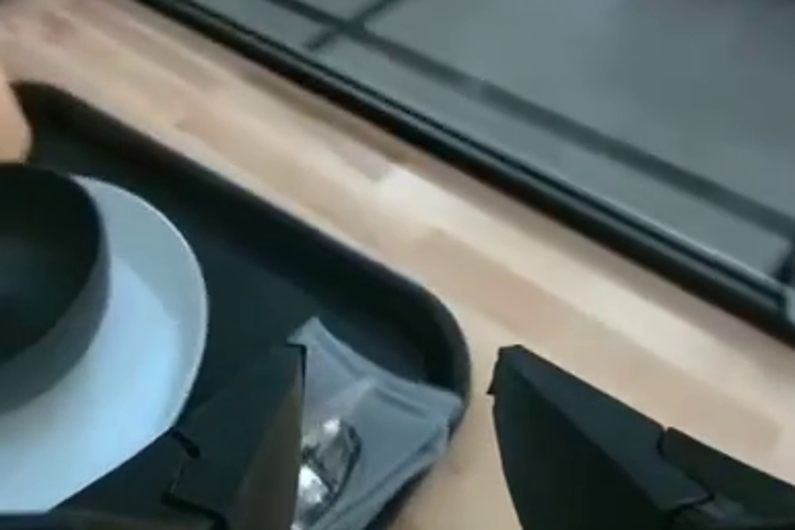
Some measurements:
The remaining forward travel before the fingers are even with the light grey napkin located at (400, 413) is 0.182 metres.
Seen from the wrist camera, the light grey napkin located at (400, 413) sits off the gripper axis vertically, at 0.124 metres down.
